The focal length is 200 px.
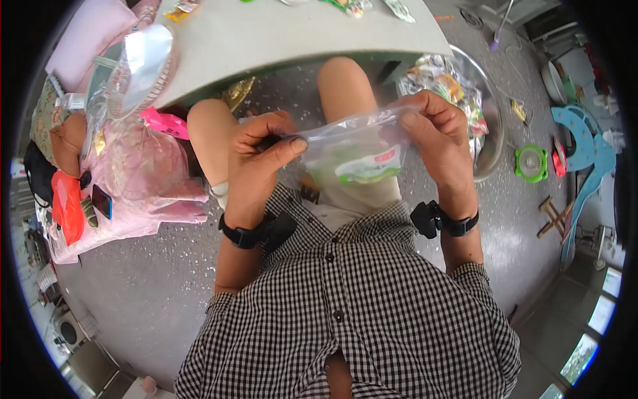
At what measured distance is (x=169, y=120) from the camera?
1.151ft

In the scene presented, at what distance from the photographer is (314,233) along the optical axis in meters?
0.36

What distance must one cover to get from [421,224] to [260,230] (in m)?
0.23

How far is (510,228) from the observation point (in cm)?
87.0

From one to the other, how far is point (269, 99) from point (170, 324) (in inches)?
55.39

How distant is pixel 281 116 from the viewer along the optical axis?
0.19m

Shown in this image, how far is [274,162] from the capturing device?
7.06 inches

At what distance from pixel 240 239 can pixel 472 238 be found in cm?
33.4

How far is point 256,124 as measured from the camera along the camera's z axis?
0.583 ft

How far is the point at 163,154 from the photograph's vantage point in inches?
17.28

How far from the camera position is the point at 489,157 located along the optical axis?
0.69 metres

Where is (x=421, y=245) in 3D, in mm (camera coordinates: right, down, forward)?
(477, 214, 864)

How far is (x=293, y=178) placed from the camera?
21.72 inches

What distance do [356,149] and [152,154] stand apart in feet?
1.74

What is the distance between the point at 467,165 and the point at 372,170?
118 millimetres

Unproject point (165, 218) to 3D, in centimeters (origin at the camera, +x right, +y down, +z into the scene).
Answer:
(-45.8, 5.6, 47.3)

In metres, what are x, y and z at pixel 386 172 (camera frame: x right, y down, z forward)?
(0.086, -0.036, 0.254)
